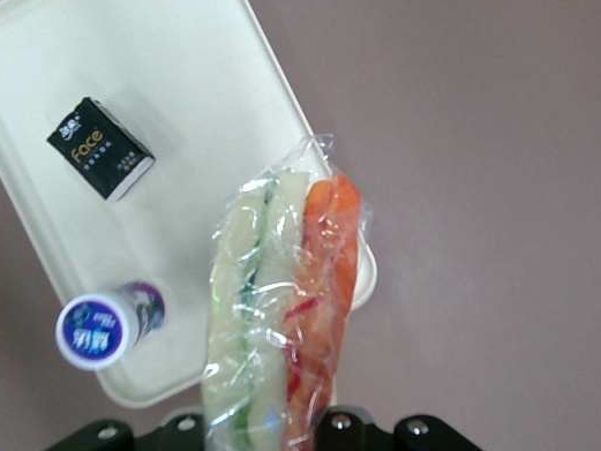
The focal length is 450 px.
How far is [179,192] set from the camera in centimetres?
39.9

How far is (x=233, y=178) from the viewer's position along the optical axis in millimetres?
397

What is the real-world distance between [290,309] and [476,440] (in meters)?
0.352

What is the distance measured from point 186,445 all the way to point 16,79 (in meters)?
0.426

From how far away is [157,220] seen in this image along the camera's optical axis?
1.313ft

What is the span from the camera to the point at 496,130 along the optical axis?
0.390m

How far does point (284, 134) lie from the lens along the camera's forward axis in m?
0.395

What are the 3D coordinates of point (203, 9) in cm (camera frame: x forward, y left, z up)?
(39.8, 8.7, 19.3)

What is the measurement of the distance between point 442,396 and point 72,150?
38.5 cm

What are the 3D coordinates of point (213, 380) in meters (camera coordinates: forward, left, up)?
(0.119, 0.023, -0.042)

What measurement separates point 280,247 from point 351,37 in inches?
12.26

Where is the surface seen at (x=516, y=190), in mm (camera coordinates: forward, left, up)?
(389, -190, 31)

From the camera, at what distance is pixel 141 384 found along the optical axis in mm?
401

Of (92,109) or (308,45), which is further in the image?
(308,45)

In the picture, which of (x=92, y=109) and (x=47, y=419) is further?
(x=47, y=419)

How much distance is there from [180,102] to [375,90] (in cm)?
17.4

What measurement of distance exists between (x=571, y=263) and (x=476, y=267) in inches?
3.29

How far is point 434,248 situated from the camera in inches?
15.45

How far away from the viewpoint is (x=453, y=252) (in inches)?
15.43

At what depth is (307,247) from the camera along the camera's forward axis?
14.3 centimetres
